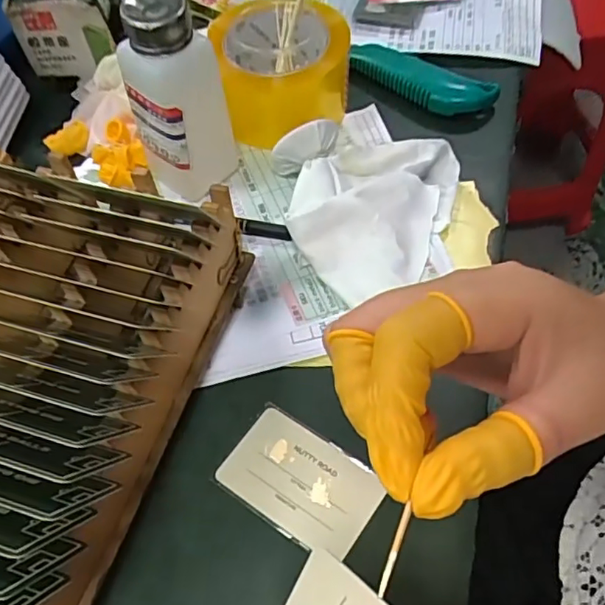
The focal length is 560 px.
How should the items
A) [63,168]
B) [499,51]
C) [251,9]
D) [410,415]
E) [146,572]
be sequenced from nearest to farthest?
[410,415]
[146,572]
[63,168]
[251,9]
[499,51]

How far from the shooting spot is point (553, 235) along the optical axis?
130.1cm

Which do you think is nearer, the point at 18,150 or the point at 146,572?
the point at 146,572

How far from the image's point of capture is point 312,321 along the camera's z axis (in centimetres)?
36.2

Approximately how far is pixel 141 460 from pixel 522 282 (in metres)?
0.213

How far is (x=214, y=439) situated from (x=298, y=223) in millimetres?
148

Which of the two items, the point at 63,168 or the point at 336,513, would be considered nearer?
the point at 336,513

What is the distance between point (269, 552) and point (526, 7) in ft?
1.666

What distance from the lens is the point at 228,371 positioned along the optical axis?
1.127 ft

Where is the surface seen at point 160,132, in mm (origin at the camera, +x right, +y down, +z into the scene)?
(-95, -112, 383)

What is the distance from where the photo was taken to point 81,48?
0.468 meters

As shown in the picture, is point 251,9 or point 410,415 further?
point 251,9

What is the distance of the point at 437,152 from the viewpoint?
0.432 meters

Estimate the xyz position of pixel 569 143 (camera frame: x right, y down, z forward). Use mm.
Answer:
(603, -354, 1327)

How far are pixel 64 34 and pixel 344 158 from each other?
0.807 feet

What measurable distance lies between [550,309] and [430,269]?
205 millimetres

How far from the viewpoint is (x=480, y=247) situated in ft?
1.291

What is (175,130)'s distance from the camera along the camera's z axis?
0.377m

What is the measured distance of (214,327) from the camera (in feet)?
1.122

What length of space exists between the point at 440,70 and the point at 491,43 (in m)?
0.069

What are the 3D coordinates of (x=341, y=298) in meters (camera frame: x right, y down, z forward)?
(0.026, -0.001, 0.369)

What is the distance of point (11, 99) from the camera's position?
0.452 metres

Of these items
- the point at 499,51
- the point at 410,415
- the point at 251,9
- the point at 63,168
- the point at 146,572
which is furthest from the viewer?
the point at 499,51
